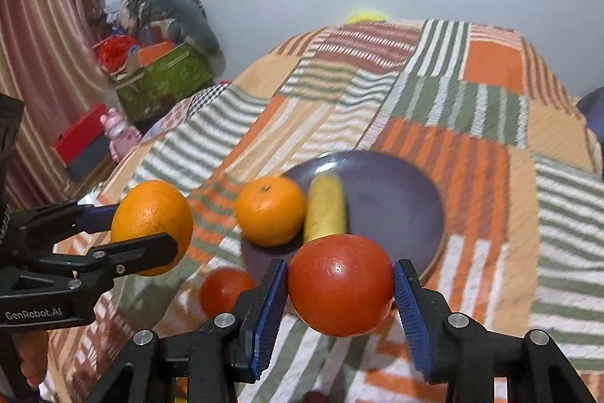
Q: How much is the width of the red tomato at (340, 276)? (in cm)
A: 4.1 centimetres
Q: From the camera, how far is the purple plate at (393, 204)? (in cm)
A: 26.6 centimetres
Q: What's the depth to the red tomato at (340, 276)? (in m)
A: 0.101 metres
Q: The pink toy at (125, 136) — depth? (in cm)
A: 76.5 centimetres
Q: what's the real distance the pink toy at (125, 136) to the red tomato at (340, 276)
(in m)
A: 1.034 metres
